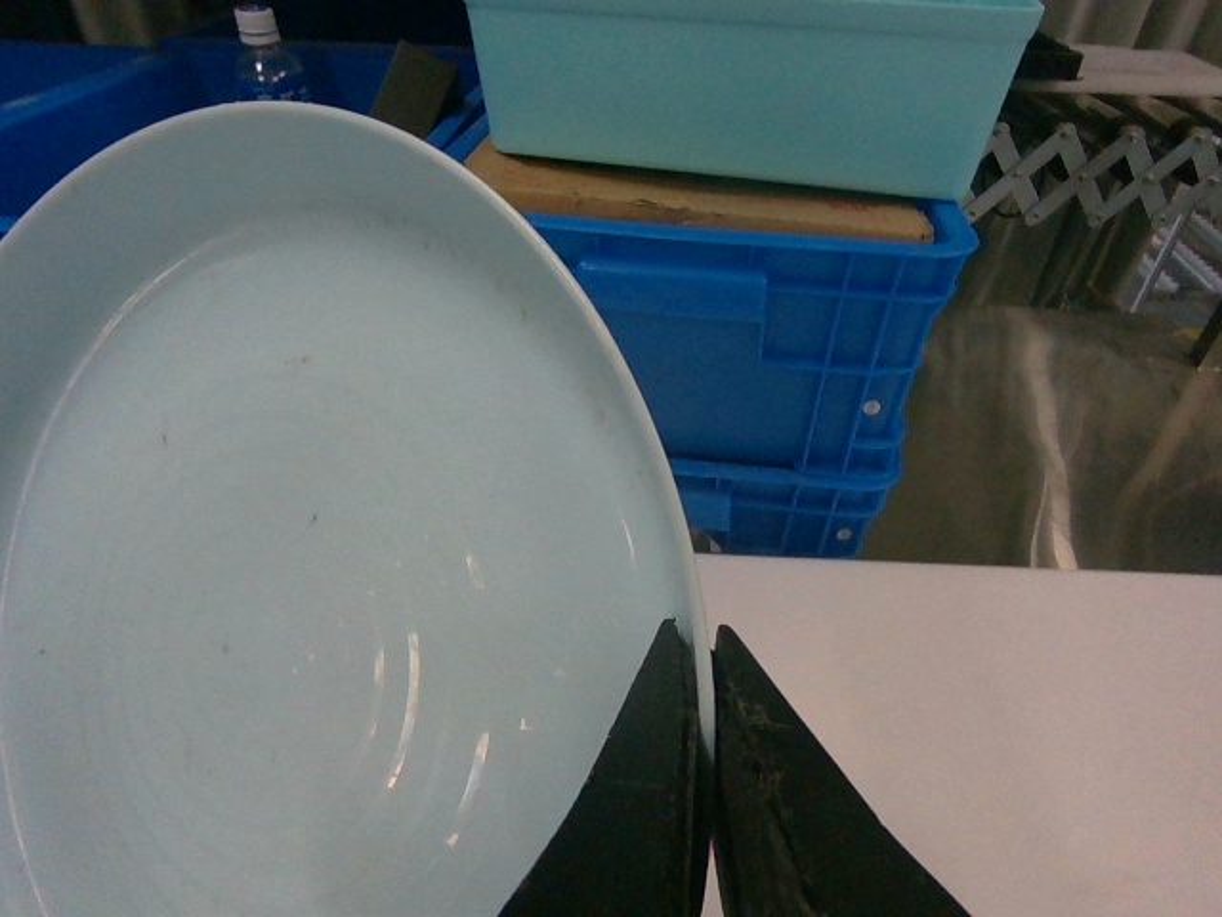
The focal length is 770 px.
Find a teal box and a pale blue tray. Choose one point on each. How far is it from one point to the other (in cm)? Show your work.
Teal box: at (745, 86), depth ~ 43.1 cm
Pale blue tray: at (325, 556), depth ~ 12.9 cm
Offset in the image plane ~ 26.3 cm
Depth offset = 43.1 - 12.9 = 30.2 cm
Straight-line distance = sqrt(offset in the image plane**2 + depth offset**2) = sqrt(26.3**2 + 30.2**2) = 40.0 cm
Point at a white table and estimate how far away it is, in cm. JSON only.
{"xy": [995, 707], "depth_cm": 43.6}
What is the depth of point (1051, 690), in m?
0.445
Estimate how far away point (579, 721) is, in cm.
10.8
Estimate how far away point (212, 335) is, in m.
0.141
